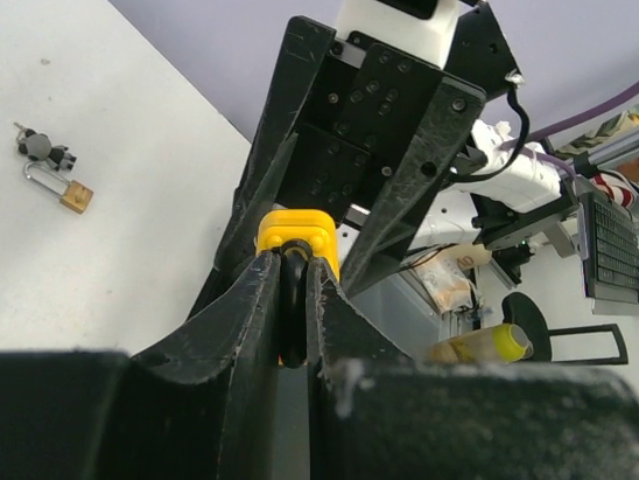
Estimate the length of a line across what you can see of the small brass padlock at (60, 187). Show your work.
Physical span: about 7.3 cm
Opposite edges: (25, 167), (87, 203)
Apparent span = sqrt((87 - 25)^2 + (203 - 167)^2) = 72 px
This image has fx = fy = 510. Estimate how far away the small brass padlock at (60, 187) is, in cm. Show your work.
Distance = focal length * physical span / apparent span = 510 * 7.3 / 72 = 51.7 cm
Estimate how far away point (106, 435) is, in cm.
3.3
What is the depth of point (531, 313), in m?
2.027
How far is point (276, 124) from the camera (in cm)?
23.2
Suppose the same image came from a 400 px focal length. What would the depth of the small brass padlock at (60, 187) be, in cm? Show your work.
Distance = focal length * physical span / apparent span = 400 * 7.3 / 72 = 40.6 cm
